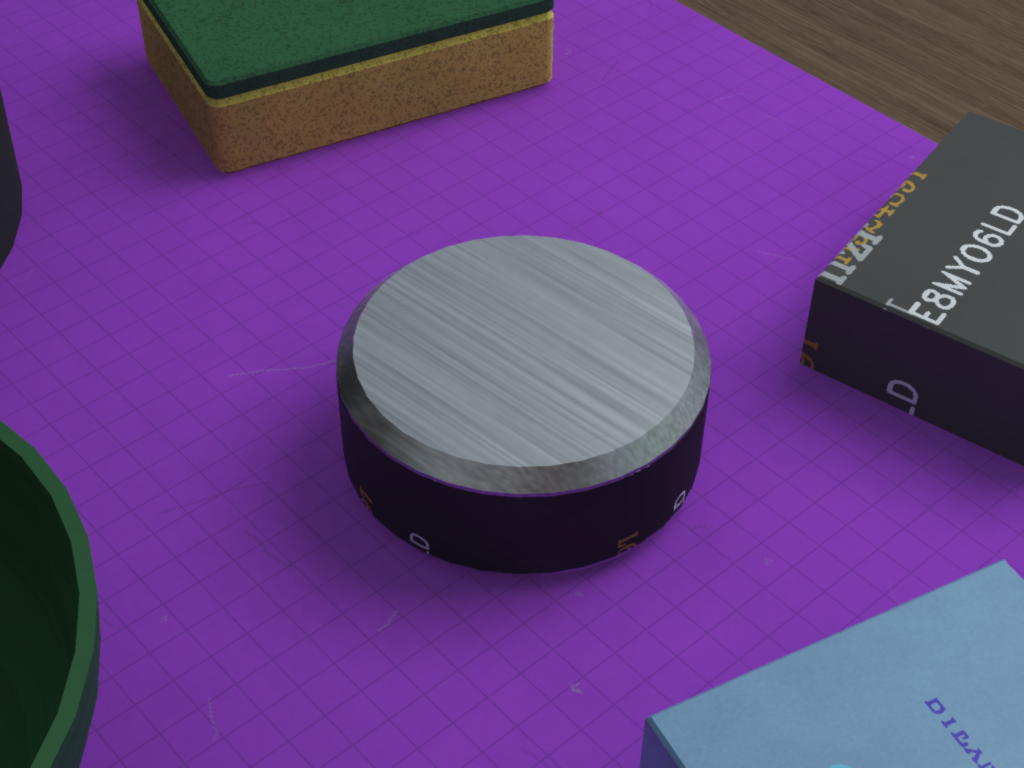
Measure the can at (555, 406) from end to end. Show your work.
Real size ≈ 8.1 cm
Endpoints: (339, 406), (706, 406)
Size in the image = 706 - 339 = 367 px
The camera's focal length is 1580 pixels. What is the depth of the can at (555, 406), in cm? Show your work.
Distance from the camera = focal length × real size / size in the image = 1580 × 8.1 / 367 = 34.9 cm
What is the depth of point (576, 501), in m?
0.332
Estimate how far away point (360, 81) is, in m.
0.458
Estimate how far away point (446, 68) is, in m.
0.469
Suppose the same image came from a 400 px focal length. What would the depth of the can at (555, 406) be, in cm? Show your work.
Distance from the camera = focal length × real size / size in the image = 400 × 8.1 / 367 = 8.8 cm
